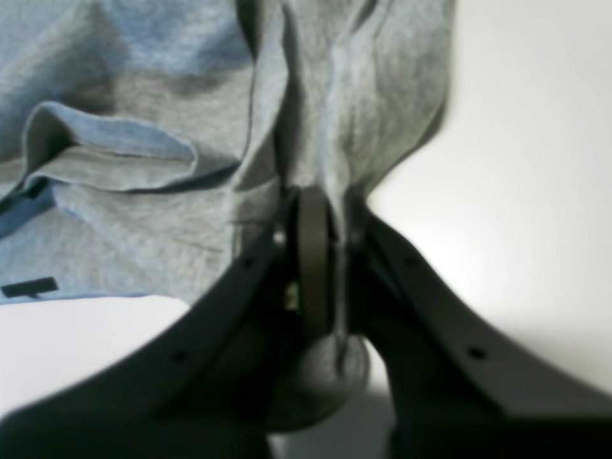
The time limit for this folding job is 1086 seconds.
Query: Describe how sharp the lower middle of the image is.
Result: Blurry and out of focus.
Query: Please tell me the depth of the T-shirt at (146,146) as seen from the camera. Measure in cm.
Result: About 14.2 centimetres
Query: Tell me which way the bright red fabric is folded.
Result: The fabric isn't bright red; it is a greyish blue and lies crumpled.
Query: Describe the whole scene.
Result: A crumpled piece of grey-blue fabric lies on a plain white surface, mostly on the left and upper part of the view. Dark gripper fingers reach in from the bottom, with part of the cloth bunched up between and over them.
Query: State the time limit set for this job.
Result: 1086 seconds
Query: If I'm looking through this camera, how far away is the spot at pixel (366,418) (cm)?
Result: About 11.5 centimetres
